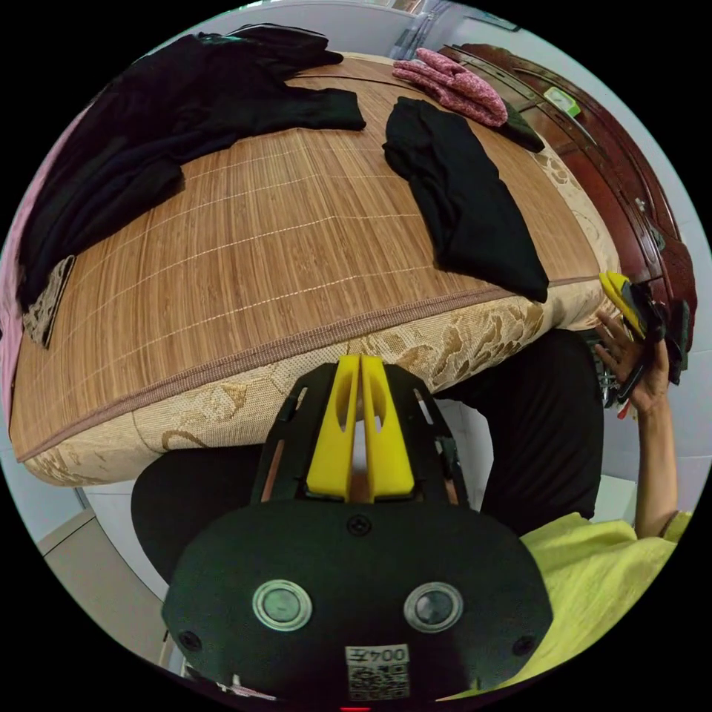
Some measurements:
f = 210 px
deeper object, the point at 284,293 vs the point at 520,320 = The point at 520,320
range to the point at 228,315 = 173mm
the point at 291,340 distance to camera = 184mm
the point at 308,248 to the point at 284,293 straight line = 57mm
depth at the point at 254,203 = 188mm
